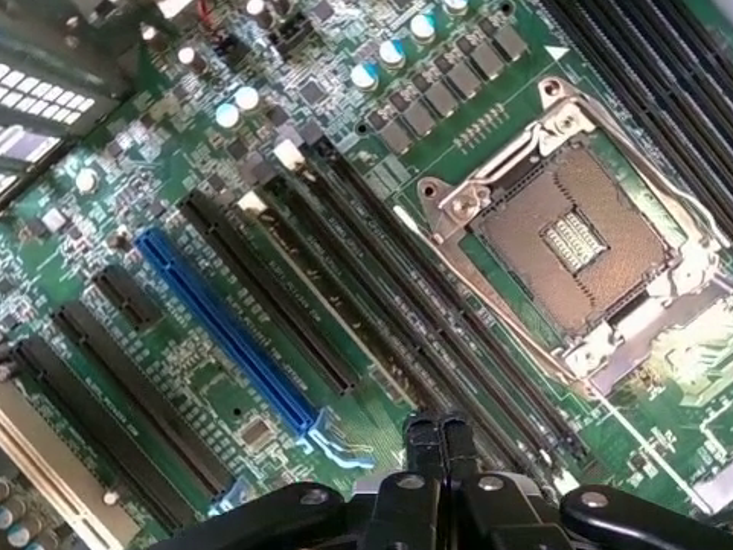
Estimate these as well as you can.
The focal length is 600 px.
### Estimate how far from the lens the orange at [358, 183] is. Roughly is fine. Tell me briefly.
I don't see an orange.

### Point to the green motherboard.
[134, 200]

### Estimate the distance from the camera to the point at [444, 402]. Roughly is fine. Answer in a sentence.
The camera's distance to the point at [444, 402] comes out to 0.22 m.

